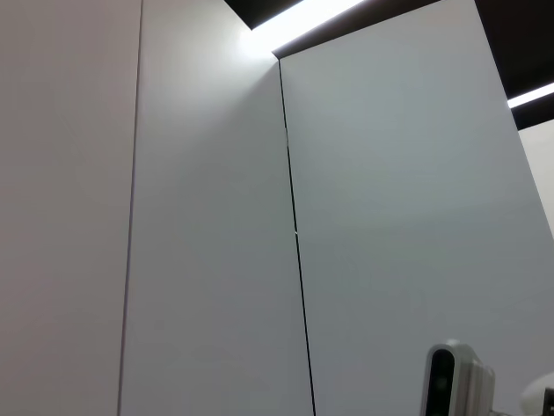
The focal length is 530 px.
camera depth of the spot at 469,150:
88 cm
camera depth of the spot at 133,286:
54 cm
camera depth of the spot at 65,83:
52 cm
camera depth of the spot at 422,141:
92 cm
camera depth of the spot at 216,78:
82 cm
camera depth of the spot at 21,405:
40 cm
